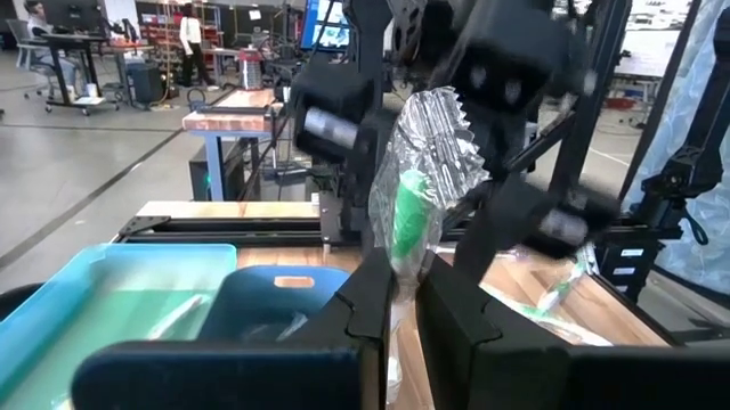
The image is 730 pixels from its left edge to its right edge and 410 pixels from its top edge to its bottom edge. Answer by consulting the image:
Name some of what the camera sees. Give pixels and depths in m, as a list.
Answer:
- green-handled toothbrush [414, 211]: 0.079 m

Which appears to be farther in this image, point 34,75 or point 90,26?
point 34,75

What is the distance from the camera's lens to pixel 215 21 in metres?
4.873

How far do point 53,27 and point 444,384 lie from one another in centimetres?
616.9

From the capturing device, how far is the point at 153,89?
511.1cm

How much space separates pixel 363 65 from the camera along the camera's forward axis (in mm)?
516

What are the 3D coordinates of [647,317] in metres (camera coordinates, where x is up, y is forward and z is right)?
(-0.149, 0.499, 0.383)

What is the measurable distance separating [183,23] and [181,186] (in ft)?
10.313

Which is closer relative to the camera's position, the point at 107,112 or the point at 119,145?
the point at 119,145

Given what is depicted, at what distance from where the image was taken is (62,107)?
17.156 ft

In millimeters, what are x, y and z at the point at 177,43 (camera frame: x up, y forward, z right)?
(2257, 5021, -2607)

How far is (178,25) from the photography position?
4.896 metres

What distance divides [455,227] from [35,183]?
353.1 centimetres

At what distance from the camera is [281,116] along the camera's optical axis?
5.115ft

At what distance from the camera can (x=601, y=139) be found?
15.057 ft

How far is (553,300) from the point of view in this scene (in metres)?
0.514

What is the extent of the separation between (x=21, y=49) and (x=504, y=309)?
6.620 m

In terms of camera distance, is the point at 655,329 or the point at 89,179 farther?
the point at 89,179
